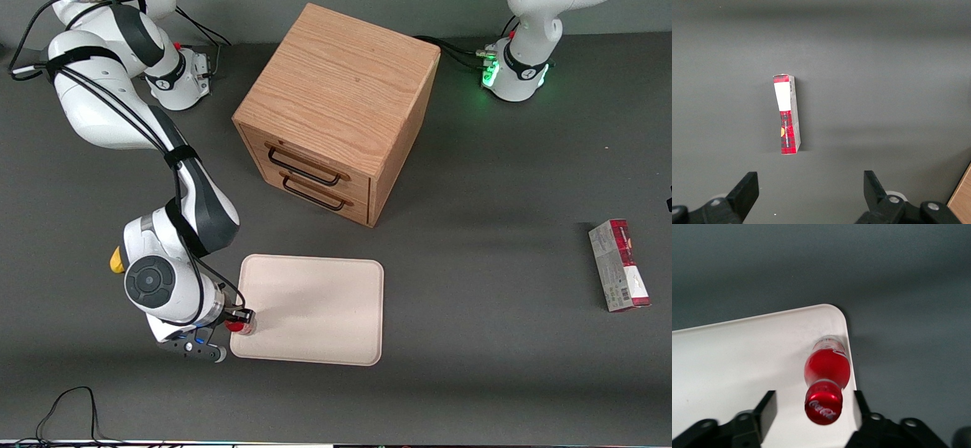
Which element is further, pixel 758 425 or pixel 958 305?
pixel 958 305

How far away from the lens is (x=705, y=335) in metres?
0.303

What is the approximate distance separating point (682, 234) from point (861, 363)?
0.355m

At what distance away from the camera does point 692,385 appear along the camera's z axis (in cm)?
31.6

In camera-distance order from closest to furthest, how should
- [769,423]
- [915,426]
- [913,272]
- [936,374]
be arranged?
[915,426] < [769,423] < [913,272] < [936,374]

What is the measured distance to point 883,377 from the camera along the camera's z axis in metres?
0.312

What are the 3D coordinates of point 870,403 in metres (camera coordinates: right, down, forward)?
(0.084, 0.121, 0.319)

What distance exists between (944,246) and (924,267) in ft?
0.143

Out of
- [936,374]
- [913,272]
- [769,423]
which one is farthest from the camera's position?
[936,374]

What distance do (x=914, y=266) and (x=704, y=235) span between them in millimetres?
338

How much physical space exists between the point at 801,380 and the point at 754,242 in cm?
23.7

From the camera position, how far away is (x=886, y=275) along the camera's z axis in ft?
0.945

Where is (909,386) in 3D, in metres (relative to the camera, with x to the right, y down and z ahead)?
(0.151, 0.089, 0.313)

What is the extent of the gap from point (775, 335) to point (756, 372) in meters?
0.074

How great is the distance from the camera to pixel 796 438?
1.075 feet

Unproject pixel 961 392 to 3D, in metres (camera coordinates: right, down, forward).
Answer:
(0.242, 0.099, 0.314)

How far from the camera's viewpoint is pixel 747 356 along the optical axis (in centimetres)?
30.7

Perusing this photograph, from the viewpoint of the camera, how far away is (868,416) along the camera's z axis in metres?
0.104

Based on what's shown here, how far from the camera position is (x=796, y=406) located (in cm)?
31.9

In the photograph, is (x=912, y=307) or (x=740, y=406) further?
(x=740, y=406)

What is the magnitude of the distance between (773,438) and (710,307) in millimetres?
259

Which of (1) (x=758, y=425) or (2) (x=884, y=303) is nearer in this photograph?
(1) (x=758, y=425)

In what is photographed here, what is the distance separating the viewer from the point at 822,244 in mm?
283
